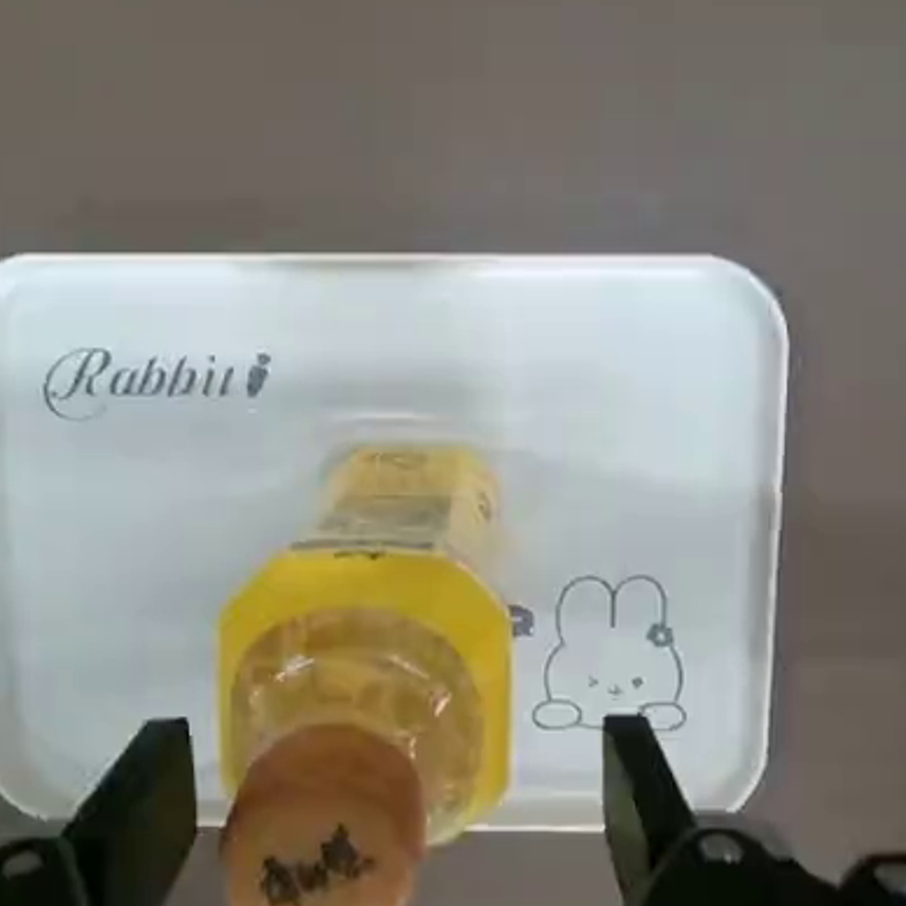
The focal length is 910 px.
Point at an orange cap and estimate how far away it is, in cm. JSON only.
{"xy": [323, 837], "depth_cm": 13.0}
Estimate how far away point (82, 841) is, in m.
0.109
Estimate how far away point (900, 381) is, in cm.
33.2
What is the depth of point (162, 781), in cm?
12.9
